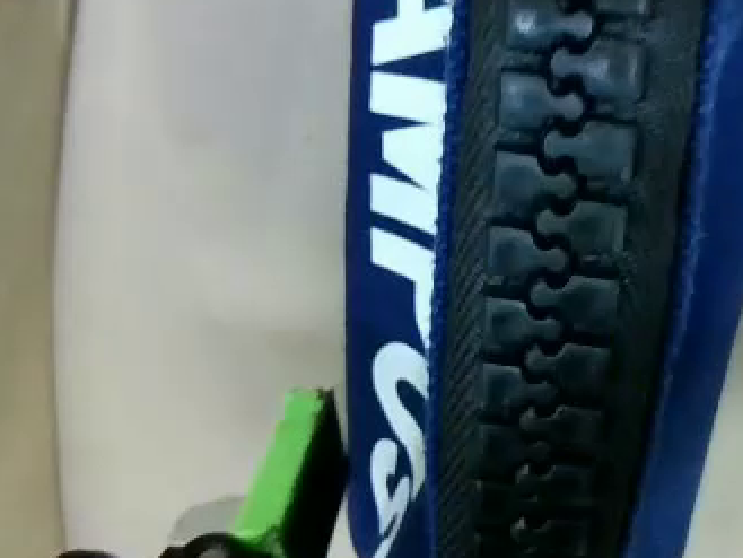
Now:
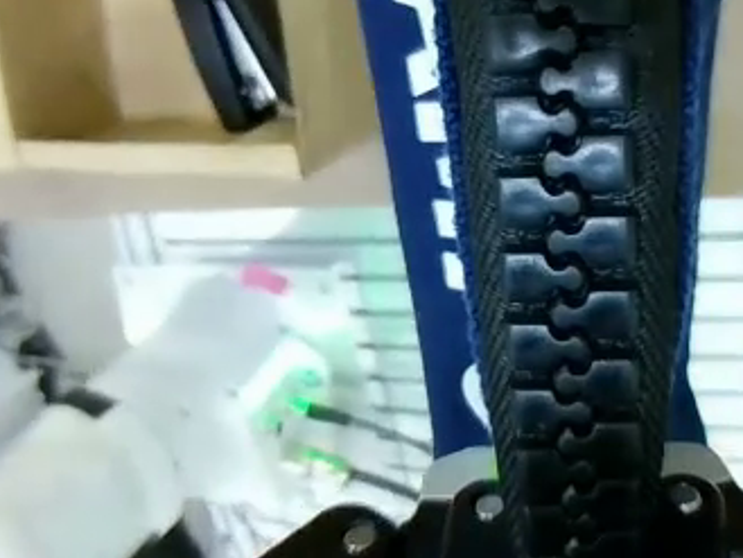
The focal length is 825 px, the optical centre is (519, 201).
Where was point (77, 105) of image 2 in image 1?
out of view
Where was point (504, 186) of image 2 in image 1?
moved
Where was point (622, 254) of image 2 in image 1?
moved
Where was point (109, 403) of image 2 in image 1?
out of view
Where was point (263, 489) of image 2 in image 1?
out of view
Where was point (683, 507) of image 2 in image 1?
on the gripper
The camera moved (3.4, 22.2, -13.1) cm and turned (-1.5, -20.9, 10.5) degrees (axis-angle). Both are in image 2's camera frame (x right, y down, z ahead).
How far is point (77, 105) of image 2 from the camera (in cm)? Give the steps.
Same point in image 1: out of view, so can't triangulate
Depth by eye ≈ 40.6 cm
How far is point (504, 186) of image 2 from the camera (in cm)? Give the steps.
Same point in image 1: it moved, so can't triangulate
Depth by eye ≈ 8.0 cm
